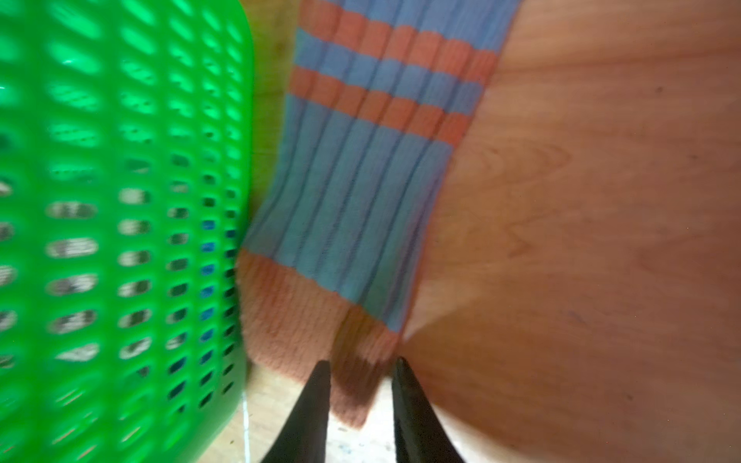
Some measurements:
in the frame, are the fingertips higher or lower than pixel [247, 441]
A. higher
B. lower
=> A. higher
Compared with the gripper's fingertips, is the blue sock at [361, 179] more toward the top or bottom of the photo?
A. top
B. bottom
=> A. top
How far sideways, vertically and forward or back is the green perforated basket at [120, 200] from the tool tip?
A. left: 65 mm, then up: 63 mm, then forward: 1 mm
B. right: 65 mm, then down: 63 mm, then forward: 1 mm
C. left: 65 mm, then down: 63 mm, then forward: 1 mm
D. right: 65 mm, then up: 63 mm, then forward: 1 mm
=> A. left: 65 mm, then up: 63 mm, then forward: 1 mm
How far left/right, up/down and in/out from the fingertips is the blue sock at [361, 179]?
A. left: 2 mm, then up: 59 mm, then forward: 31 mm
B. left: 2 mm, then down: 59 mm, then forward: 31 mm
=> A. left: 2 mm, then up: 59 mm, then forward: 31 mm
